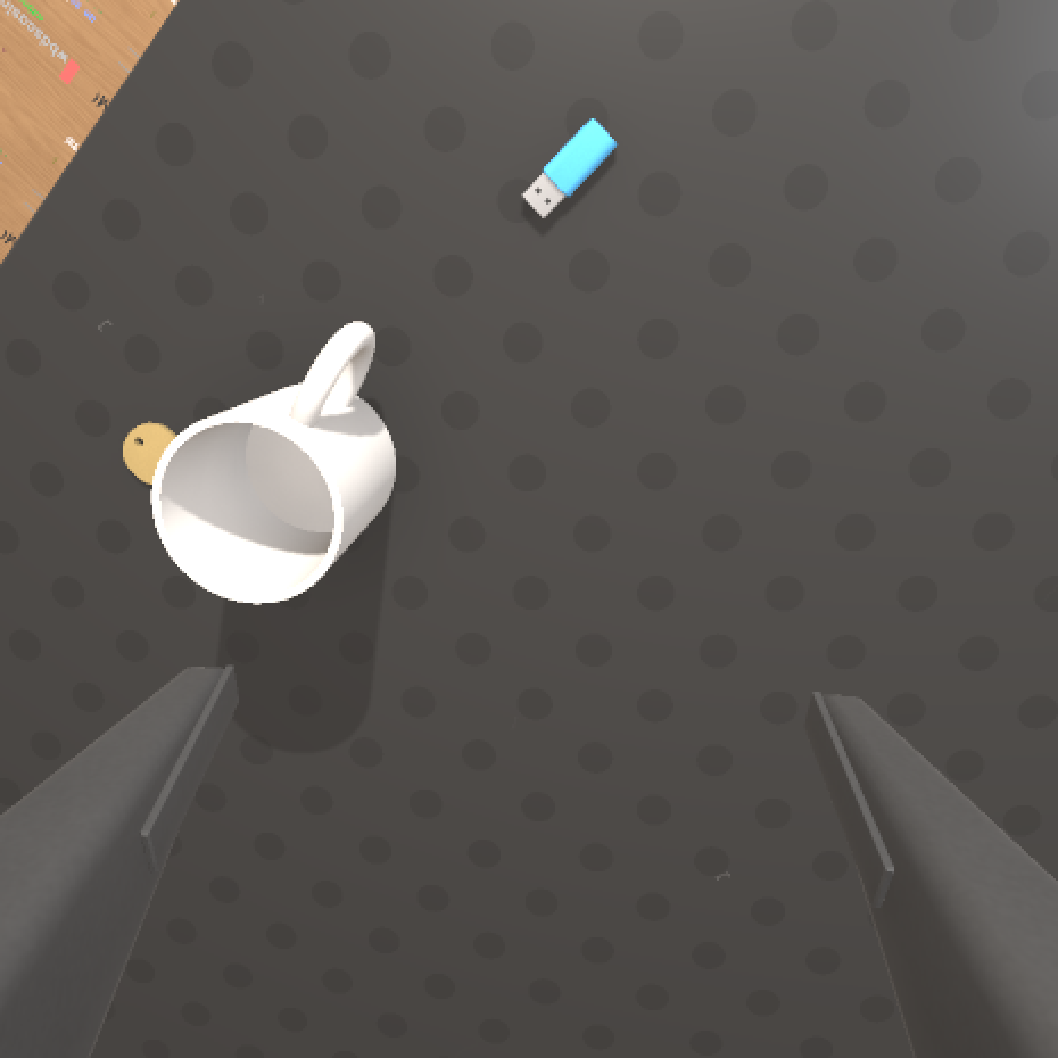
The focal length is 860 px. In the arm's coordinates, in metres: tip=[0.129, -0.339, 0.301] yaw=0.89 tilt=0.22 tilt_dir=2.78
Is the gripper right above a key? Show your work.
Key: pixel (146, 451)
Where the gripper would land: (579, 386)
Error right in the picture ≈ -0.189 m
Error up in the picture ≈ -0.037 m
Picture right, in the arm's axes = (cos(yaw), sin(yaw)) = (cos(0.89), sin(0.89)) = (0.629, 0.777)
Picture up, in the arm's axes = (-sin(yaw), cos(yaw)) = (-0.777, 0.629)
Move = error right * picture right + error up * picture up = -0.189 * (0.629, 0.777) + (-0.037) * (-0.777, 0.629) = (-0.090, -0.170) m
Target = tip + move = (0.129, -0.339) + (-0.090, -0.170) = (0.039, -0.509) m
Distance to move = sqrt((-0.090)^2 + (-0.170)^2) = 0.192 m
Lined up (within 0.02 m)? 0.192 >= 0.02, so no
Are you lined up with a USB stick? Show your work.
USB stick: pixel (569, 169)
Where the gripper would land: (579, 386)
Error right in the picture ≈ -0.008 m
Error up in the picture ≈ 0.083 m
Picture right, in the arm's axes = (cos(yaw), sin(yaw)) = (cos(0.89), sin(0.89)) = (0.629, 0.777)
Picture up, in the arm's axes = (-sin(yaw), cos(yaw)) = (-0.777, 0.629)
Move = error right * picture right + error up * picture up = -0.008 * (0.629, 0.777) + 0.083 * (-0.777, 0.629) = (-0.070, 0.046) m
Target = tip + move = (0.129, -0.339) + (-0.070, 0.046) = (0.059, -0.293) m
Distance to move = sqrt((-0.070)^2 + 0.046^2) = 0.084 m
Lined up (within 0.02 m)? 0.084 >= 0.02, so no
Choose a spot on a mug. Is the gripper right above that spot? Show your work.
Mug: pixel (269, 490)
Where the gripper would land: (579, 386)
Error right in the picture ≈ -0.133 m
Error up in the picture ≈ -0.051 m
Picture right, in the arm's axes = (cos(yaw), sin(yaw)) = (cos(0.89), sin(0.89)) = (0.629, 0.777)
Picture up, in the arm's axes = (-sin(yaw), cos(yaw)) = (-0.777, 0.629)
Move = error right * picture right + error up * picture up = -0.133 * (0.629, 0.777) + (-0.051) * (-0.777, 0.629) = (-0.044, -0.135) m
Target = tip + move = (0.129, -0.339) + (-0.044, -0.135) = (0.085, -0.474) m
Distance to move = sqrt((-0.044)^2 + (-0.135)^2) = 0.142 m
Lined up (within 0.02 m)? 0.142 >= 0.02, so no
